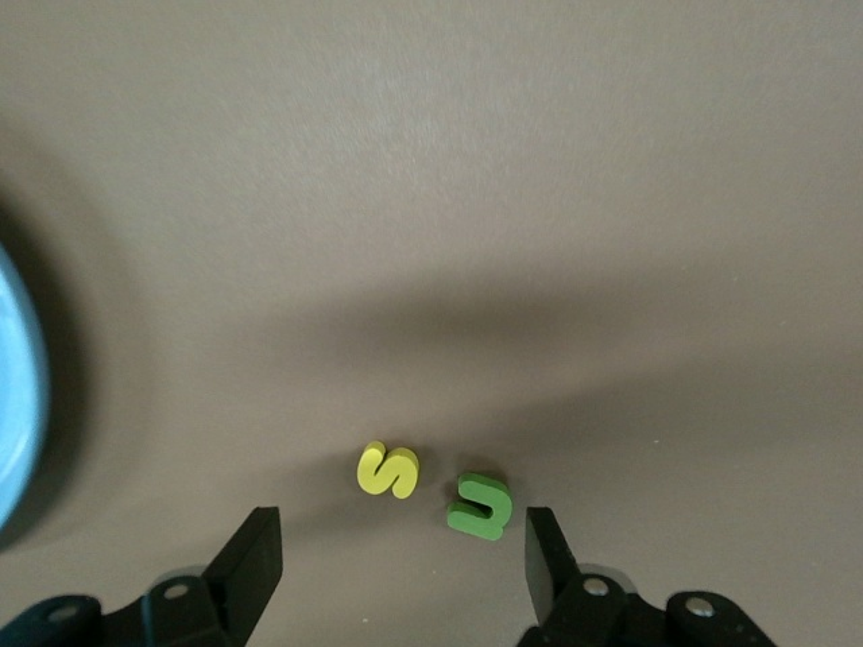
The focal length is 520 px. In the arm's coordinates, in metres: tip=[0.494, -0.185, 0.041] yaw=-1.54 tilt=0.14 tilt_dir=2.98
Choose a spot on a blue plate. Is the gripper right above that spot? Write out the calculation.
Blue plate: pixel (22, 347)
Going straight down, the gripper lands at: (412, 461)
Offset right in the picture ~ -0.134 m
Offset up in the picture ~ 0.053 m
Picture right, in the arm's axes = (cos(yaw), sin(yaw)) = (cos(-1.54), sin(-1.54)) = (0.031, -1.000)
Picture up, in the arm's axes = (-sin(yaw), cos(yaw)) = (1.000, 0.031)
Move = offset right * picture right + offset up * picture up = -0.134 * (0.031, -1.000) + 0.053 * (1.000, 0.031) = (0.049, 0.136) m
Goal = tip + move = (0.494, -0.185) + (0.049, 0.136) = (0.543, -0.049) m
Distance to move = sqrt(0.049**2 + 0.136**2) = 0.145 m
Lined up (within 0.02 m)? 0.145 >= 0.02, so no
